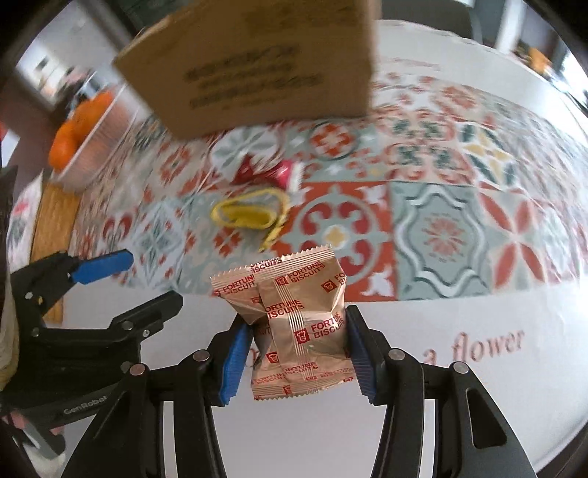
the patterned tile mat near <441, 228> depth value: 16 cm
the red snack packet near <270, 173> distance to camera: 18 cm
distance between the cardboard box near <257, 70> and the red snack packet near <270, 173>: 10 cm
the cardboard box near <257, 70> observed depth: 14 cm
